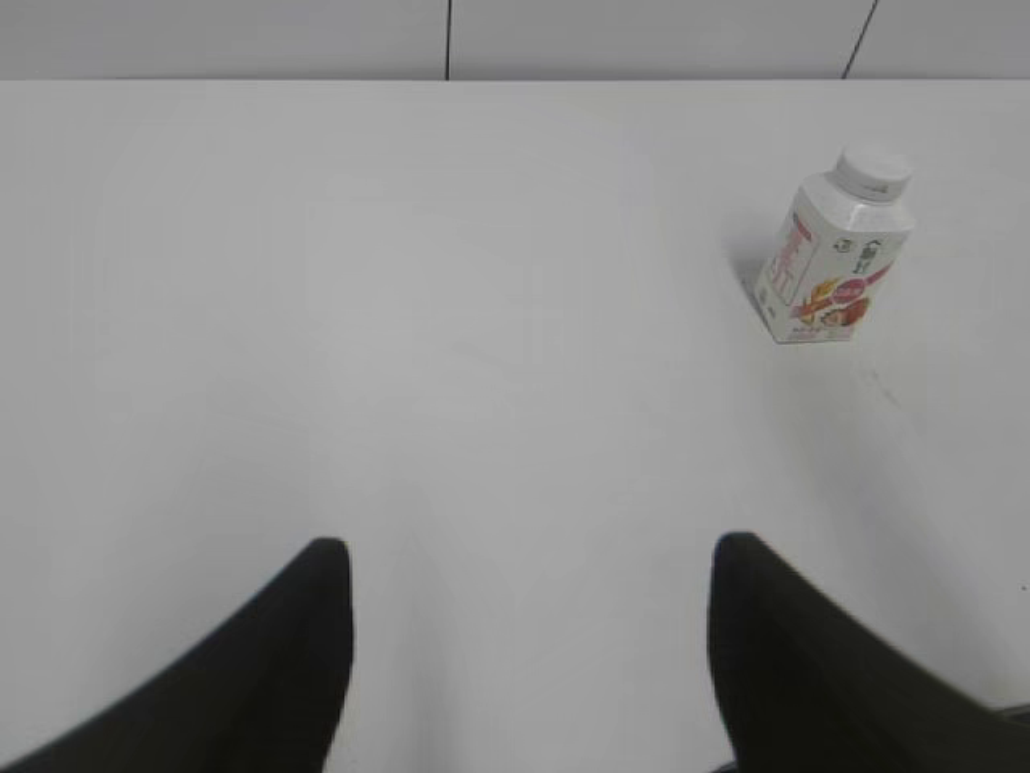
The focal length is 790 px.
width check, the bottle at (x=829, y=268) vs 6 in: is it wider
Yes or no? No
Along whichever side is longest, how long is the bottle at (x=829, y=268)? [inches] 4.9 in
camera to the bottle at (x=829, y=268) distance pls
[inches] 18.2 in
